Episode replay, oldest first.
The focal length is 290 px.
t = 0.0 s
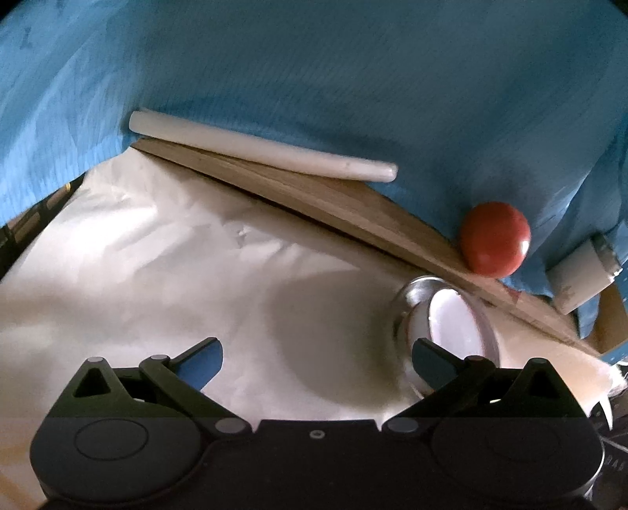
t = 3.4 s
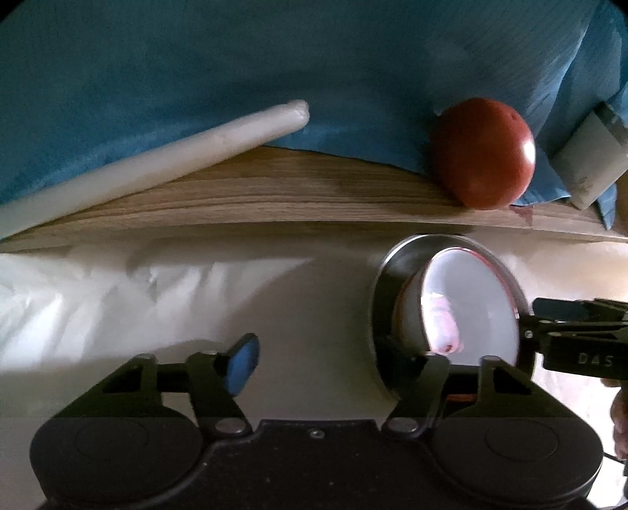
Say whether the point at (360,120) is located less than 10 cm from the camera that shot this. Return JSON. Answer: {"result": false}
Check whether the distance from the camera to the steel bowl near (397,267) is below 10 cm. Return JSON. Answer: {"result": false}
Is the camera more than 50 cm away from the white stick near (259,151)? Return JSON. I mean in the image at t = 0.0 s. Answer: {"result": false}
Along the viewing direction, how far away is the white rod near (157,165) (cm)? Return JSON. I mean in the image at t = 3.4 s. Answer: {"result_cm": 13.2}
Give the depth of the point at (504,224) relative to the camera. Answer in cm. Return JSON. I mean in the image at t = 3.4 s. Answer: {"result_cm": 17.8}
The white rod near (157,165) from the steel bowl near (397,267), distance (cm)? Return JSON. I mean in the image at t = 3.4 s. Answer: {"result_cm": 14.7}
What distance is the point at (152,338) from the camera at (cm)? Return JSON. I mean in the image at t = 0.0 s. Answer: {"result_cm": 18.5}
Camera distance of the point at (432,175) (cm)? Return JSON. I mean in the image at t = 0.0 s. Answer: {"result_cm": 25.8}
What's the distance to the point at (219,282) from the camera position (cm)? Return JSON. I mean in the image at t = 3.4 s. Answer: {"result_cm": 19.1}
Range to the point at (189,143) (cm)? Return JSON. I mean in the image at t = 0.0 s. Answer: {"result_cm": 20.4}
